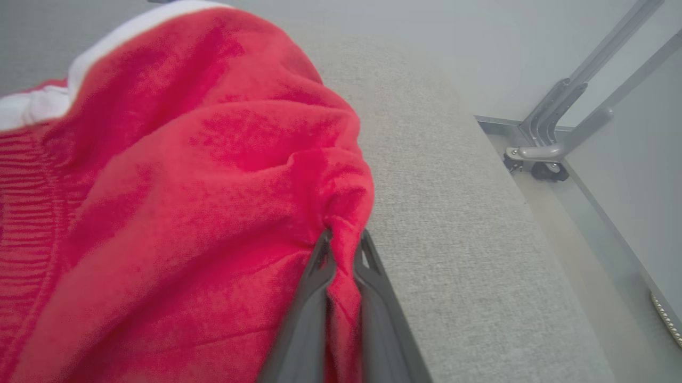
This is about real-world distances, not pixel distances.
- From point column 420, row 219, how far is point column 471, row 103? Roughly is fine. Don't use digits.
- twenty-eight inches
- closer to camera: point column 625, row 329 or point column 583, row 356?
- point column 583, row 356
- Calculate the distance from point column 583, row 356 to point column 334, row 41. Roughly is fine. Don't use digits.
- twelve inches
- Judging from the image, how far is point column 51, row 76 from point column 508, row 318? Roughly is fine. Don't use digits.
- eleven inches
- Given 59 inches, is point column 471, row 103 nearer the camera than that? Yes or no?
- yes
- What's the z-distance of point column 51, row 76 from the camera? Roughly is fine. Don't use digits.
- six inches
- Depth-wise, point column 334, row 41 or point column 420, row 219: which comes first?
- point column 420, row 219
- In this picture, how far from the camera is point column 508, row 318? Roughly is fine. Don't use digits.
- five inches
